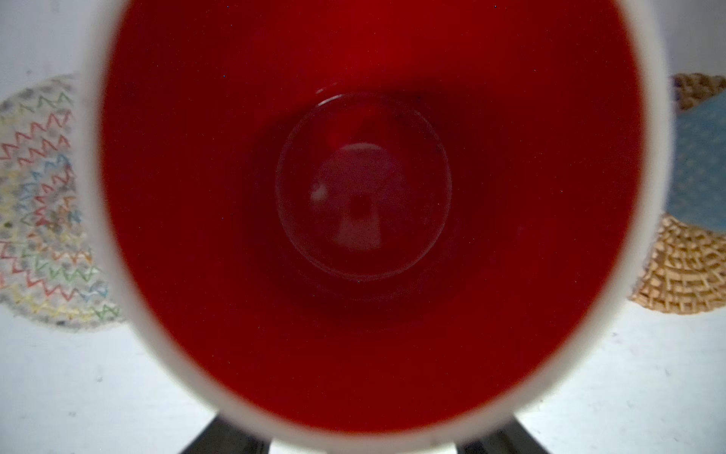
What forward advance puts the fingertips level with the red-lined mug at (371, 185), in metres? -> approximately 0.047 m
